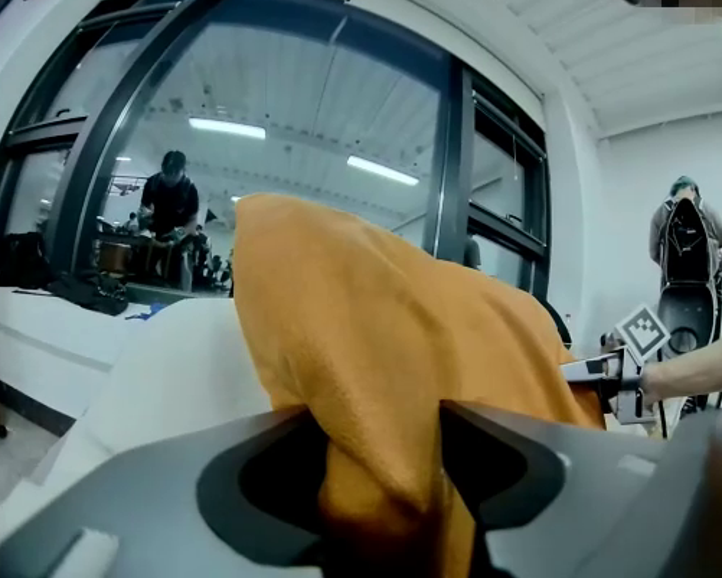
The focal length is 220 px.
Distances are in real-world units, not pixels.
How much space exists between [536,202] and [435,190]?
36.63 inches

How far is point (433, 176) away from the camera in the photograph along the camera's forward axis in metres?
1.126

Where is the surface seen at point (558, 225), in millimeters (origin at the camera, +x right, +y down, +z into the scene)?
(1355, -474, 1127)

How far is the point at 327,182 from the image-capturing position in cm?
449.7

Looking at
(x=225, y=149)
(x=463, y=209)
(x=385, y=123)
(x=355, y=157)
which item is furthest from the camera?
(x=225, y=149)

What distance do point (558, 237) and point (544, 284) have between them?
35.6 cm

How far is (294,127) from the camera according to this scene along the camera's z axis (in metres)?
2.843

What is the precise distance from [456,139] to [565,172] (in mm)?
975

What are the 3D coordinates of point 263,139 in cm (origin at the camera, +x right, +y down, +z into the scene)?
(-168.2, -249.2, 316.2)

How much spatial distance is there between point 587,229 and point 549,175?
0.539 m

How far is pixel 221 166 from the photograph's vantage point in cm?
408.4

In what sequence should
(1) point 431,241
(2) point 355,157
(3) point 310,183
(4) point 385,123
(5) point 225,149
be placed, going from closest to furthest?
(1) point 431,241
(4) point 385,123
(2) point 355,157
(5) point 225,149
(3) point 310,183

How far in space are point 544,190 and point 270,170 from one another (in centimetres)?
478.9

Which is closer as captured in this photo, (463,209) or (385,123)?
(463,209)

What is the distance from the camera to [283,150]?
3.471 meters

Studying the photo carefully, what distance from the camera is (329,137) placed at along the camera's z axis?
118.76 inches

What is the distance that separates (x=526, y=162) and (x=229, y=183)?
5724 millimetres

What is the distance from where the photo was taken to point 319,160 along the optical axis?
3.695 metres

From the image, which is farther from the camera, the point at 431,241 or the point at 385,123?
the point at 385,123

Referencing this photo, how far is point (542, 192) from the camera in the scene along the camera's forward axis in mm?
1220

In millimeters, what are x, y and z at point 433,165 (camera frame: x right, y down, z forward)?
(404, -738, 1141)

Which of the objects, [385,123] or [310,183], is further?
[310,183]

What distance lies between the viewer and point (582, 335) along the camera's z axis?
94.8 centimetres
